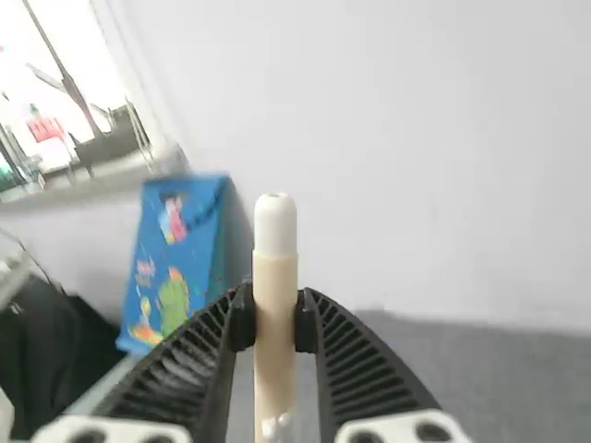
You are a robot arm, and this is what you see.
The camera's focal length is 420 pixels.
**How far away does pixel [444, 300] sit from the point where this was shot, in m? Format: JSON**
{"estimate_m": 0.492}

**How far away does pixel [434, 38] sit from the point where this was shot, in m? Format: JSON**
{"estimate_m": 0.376}

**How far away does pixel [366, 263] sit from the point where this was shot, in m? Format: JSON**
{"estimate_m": 0.532}

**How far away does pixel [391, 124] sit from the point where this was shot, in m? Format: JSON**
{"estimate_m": 0.432}

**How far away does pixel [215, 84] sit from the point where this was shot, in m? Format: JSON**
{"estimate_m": 0.531}

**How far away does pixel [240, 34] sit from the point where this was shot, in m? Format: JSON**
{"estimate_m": 0.480}

